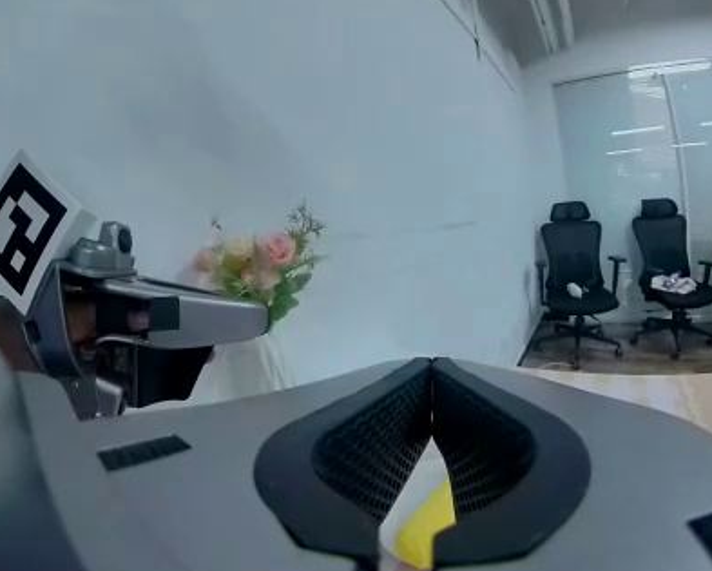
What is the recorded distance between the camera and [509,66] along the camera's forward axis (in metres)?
1.550

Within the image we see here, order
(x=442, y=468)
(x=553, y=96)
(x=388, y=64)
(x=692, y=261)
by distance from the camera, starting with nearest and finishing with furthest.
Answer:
1. (x=442, y=468)
2. (x=388, y=64)
3. (x=692, y=261)
4. (x=553, y=96)

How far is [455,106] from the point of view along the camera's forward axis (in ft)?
3.081

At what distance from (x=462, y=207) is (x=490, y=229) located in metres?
0.324

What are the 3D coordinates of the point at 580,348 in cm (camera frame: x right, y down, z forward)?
(162.7, 57.3, 163.3)

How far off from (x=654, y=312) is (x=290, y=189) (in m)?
2.787

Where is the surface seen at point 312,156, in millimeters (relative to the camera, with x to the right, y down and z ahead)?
(-102, -264, 548)

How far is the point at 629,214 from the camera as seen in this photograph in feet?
4.899

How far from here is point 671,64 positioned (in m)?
0.796

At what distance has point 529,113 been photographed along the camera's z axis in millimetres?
1890

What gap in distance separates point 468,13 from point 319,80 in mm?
1334

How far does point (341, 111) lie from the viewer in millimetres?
578

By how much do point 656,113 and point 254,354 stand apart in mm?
3056

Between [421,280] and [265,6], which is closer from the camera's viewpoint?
[265,6]

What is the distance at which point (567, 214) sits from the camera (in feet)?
5.724

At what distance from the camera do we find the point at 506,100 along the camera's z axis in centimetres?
143.9

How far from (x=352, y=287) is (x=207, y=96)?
476 millimetres

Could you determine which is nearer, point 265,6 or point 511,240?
point 265,6

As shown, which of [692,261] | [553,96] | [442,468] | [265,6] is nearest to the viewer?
[442,468]

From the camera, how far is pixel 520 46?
1.734 metres

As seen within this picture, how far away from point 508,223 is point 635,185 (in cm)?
144.2

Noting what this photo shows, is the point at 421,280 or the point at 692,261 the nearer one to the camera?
the point at 421,280

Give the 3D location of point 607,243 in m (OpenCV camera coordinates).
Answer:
(2.127, -0.263, 1.686)
